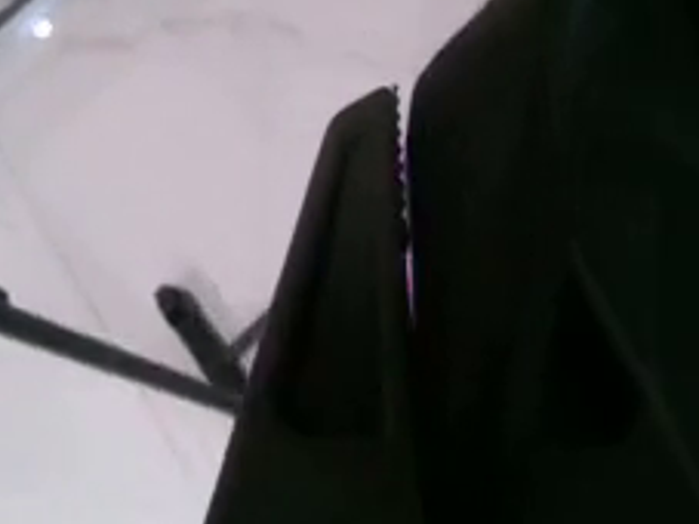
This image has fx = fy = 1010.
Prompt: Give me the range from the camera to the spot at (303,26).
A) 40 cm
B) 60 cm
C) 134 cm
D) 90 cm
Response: C

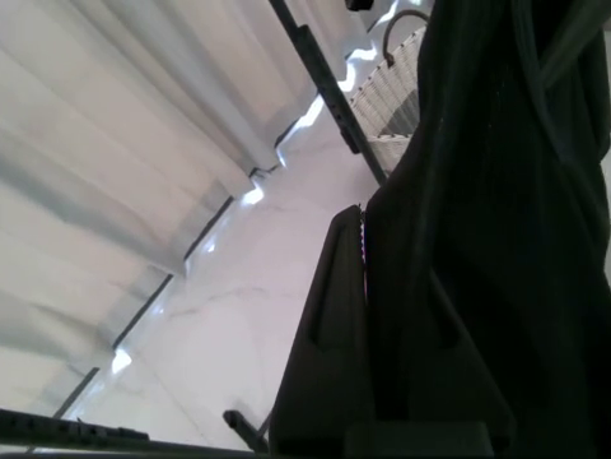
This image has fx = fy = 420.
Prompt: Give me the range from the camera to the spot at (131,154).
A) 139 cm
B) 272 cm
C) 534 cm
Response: A

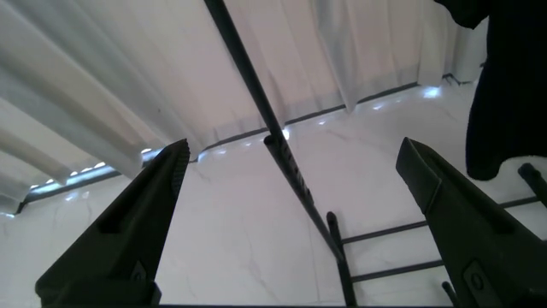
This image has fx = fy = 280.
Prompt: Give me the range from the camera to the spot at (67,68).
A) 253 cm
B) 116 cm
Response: B

